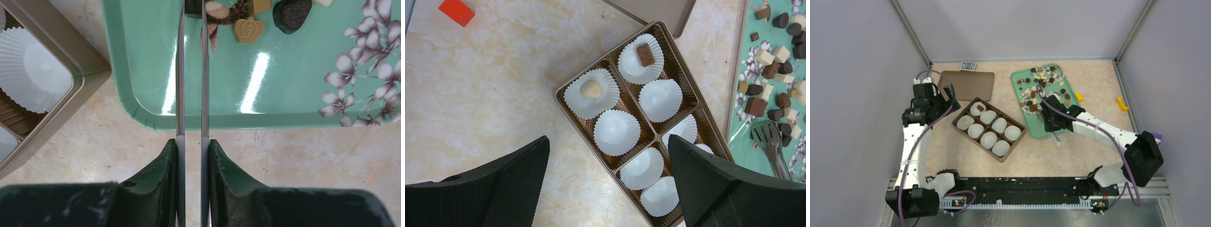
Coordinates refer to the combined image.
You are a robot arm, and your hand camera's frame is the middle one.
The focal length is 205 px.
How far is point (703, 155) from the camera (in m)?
0.102
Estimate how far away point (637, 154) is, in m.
0.333
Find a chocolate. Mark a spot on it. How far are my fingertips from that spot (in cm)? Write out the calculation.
Where the fingertips would meet: at (608, 140), depth ~ 14.9 cm
Chocolate: at (756, 106), depth ~ 42.6 cm
Forward = object depth - fingertip depth = 42.6 - 14.9 = 27.7 cm
Right of the fingertips ~ 31.1 cm
Down from the fingertips ~ -3.5 cm
Straight-line distance = sqrt(forward**2 + right**2 + down**2) = sqrt(27.7**2 + 31.1**2 + (-3.5)**2) = 41.8 cm
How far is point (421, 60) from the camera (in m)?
0.276
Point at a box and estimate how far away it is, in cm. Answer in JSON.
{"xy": [690, 97], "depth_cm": 35.9}
